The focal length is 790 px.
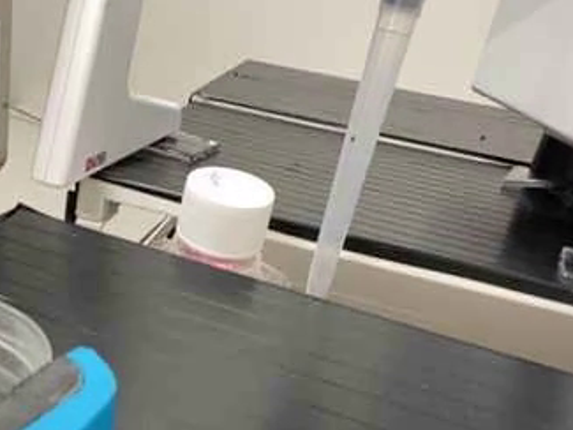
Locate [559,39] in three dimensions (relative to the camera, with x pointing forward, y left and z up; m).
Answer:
(0.532, -0.166, 0.106)

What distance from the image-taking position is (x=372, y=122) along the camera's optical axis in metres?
0.358

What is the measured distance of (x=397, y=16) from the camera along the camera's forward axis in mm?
348

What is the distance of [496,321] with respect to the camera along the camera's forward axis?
0.397 meters

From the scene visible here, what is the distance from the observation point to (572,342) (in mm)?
391

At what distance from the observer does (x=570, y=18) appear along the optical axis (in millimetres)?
527

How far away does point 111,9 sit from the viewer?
367mm

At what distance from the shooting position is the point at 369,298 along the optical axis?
0.405 meters

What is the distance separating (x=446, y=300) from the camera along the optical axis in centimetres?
40.0

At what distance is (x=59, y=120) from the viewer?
362 mm

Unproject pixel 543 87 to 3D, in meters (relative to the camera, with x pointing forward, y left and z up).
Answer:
(0.538, -0.159, 0.079)
